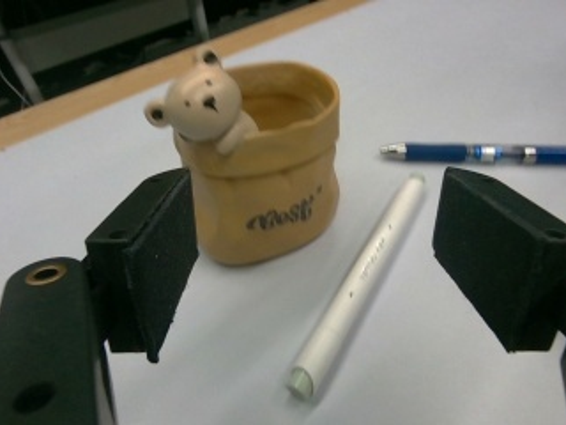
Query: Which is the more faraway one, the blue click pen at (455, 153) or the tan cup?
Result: The blue click pen, I'd say.
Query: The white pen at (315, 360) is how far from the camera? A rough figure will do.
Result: 6 in from the camera.
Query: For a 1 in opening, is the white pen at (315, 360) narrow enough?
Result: Yes.
